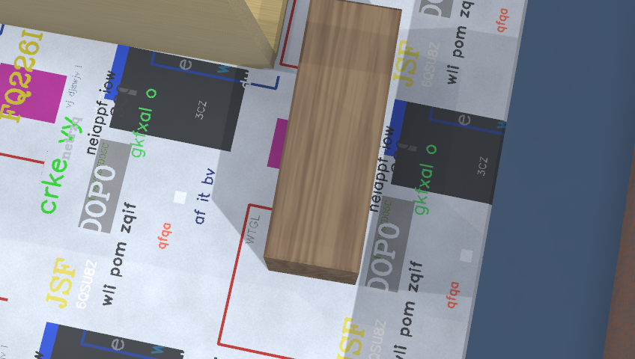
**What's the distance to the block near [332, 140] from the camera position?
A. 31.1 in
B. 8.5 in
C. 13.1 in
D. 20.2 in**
D

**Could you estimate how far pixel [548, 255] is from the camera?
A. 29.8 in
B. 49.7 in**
B

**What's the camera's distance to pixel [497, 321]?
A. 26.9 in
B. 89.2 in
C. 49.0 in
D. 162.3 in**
C

